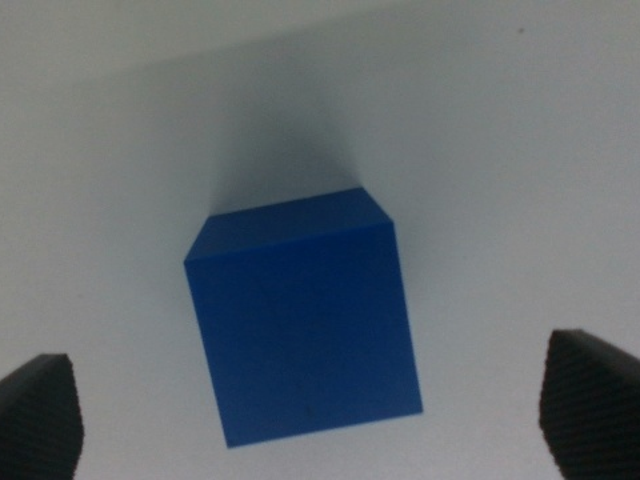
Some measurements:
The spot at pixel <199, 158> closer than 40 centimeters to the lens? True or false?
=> True
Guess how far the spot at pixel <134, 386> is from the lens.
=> 19.8 centimeters
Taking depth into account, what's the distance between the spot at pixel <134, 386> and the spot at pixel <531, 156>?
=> 14.7 centimeters
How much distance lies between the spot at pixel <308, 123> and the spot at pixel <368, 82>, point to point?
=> 2.2 centimeters
